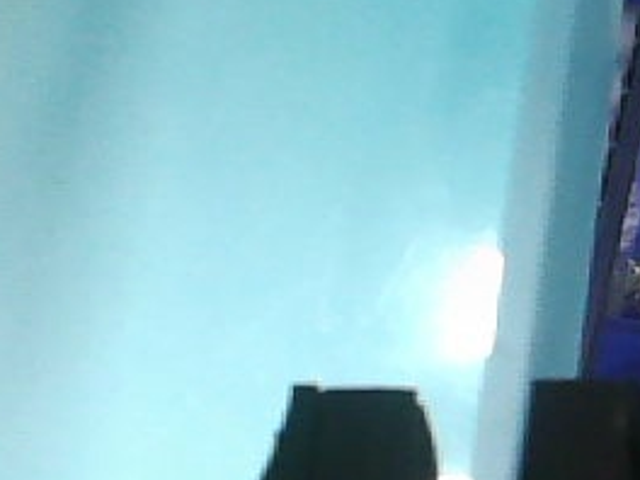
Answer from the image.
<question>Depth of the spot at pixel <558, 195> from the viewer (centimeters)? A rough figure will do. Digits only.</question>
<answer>15</answer>
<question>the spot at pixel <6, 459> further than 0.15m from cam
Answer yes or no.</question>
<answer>Yes.</answer>
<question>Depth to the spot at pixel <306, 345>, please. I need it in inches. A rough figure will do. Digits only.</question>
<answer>9</answer>
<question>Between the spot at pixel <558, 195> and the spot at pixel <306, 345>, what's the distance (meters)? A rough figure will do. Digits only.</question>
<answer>0.08</answer>
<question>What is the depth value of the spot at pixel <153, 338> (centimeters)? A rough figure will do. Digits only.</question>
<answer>22</answer>
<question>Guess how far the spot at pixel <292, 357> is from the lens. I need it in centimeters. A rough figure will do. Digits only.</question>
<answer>22</answer>
